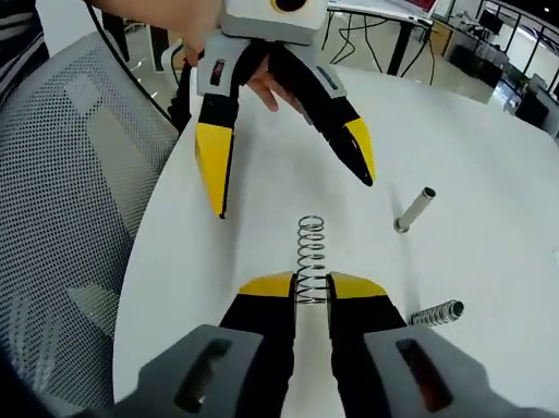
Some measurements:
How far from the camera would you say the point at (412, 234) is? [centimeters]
The camera is 21 cm from the point at (412, 234).
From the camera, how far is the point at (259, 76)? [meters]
It's about 0.19 m away.
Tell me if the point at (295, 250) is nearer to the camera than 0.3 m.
Yes.
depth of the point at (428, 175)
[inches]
Somewhere near 10 in.
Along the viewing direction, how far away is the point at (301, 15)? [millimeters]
That's 117 mm.
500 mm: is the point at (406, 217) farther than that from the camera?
No.
